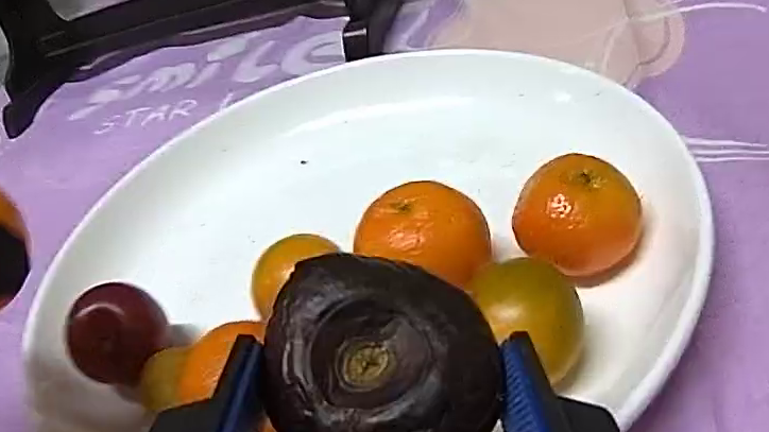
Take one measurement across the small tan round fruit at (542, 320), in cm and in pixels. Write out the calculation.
Physical span ≈ 3.6 cm
Endpoints: (487, 265), (579, 357)
Apparent span = √((579 − 487)² + (357 − 265)²) = 130 px
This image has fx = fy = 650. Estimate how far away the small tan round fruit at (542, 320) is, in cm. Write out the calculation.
Depth = focal length × physical span ÷ apparent span = 650 × 3.6 ÷ 130 = 18.0 cm
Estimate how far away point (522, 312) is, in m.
0.17
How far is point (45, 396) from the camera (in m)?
0.20
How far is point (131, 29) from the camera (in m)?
0.52
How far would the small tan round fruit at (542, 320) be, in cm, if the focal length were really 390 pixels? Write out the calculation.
Depth = focal length × physical span ÷ apparent span = 390 × 3.6 ÷ 130 = 10.8 cm
